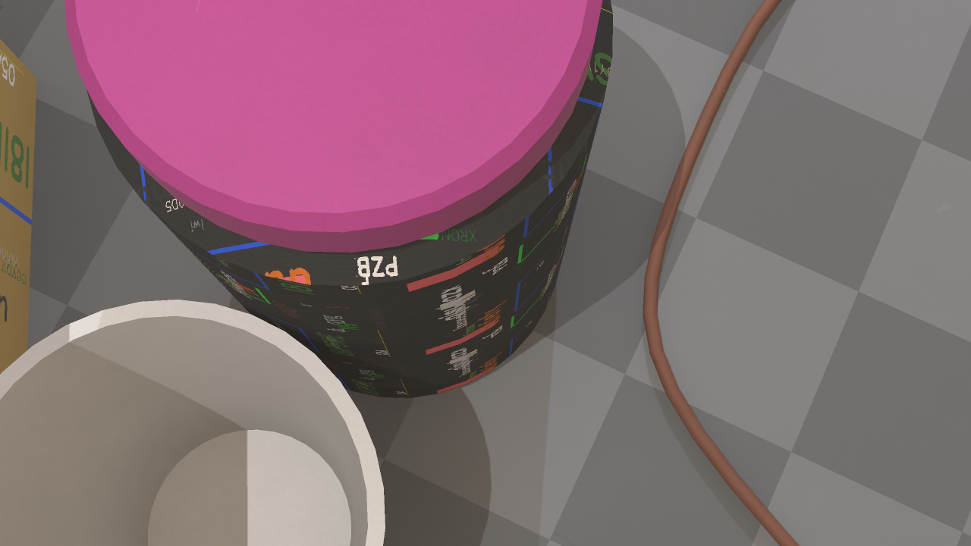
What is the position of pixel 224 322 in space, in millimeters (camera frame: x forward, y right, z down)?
(221, -47, 9)

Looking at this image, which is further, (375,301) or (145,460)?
(145,460)

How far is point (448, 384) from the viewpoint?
0.958 ft

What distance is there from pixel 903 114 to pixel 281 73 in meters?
0.21

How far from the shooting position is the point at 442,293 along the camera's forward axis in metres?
0.19

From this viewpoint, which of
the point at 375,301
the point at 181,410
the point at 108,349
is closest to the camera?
the point at 375,301

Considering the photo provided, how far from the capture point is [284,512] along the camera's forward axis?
296 millimetres

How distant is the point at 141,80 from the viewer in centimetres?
16.3

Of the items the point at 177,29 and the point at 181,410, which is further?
the point at 181,410

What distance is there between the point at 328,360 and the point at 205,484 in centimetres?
6.5

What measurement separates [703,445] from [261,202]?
0.17 meters

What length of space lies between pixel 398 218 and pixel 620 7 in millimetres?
188

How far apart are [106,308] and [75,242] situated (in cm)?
1.9

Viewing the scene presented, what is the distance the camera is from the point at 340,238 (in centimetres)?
16.3

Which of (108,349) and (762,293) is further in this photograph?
(762,293)

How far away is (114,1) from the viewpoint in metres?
0.17

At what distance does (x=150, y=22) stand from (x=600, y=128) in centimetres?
17.5

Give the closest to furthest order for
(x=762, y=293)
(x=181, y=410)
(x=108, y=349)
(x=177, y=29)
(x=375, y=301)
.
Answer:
1. (x=177, y=29)
2. (x=375, y=301)
3. (x=108, y=349)
4. (x=181, y=410)
5. (x=762, y=293)

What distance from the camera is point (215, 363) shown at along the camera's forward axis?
0.814 feet

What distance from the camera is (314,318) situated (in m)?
0.20

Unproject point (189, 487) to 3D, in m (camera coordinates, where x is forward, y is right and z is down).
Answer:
(0.298, -0.071, 0.052)

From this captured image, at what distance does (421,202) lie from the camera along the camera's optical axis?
0.16 metres

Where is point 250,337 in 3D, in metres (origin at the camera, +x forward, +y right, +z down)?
(0.223, -0.042, 0.012)
